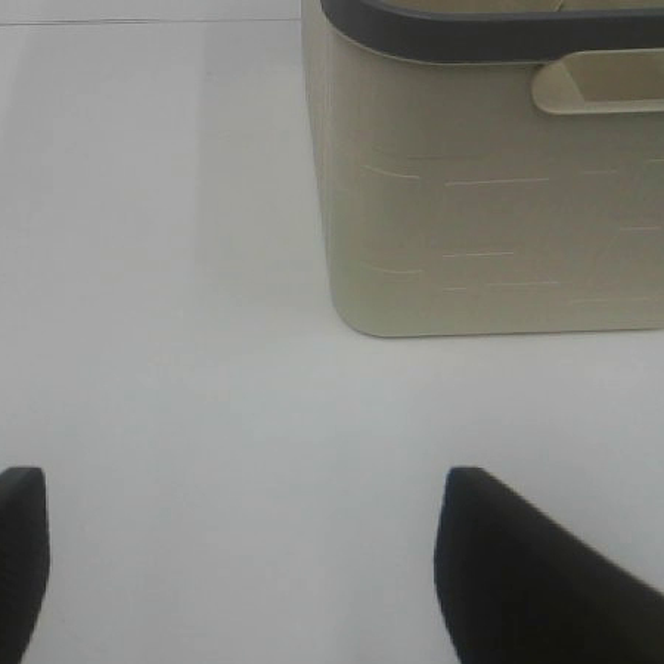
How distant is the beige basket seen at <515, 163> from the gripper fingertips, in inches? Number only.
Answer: 10.2
